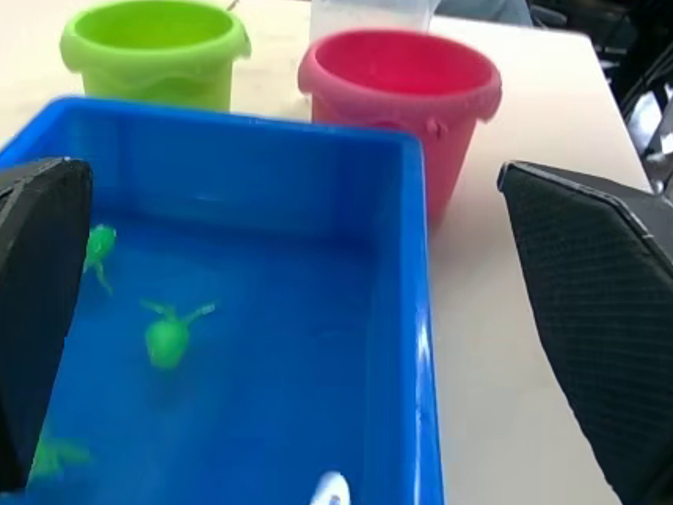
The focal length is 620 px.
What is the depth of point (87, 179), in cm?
9.6
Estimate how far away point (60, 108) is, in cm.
31.0
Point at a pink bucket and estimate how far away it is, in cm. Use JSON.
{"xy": [455, 98], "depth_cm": 30.7}
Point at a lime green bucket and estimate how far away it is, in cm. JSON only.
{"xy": [110, 54], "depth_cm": 33.7}
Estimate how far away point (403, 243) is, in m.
0.231
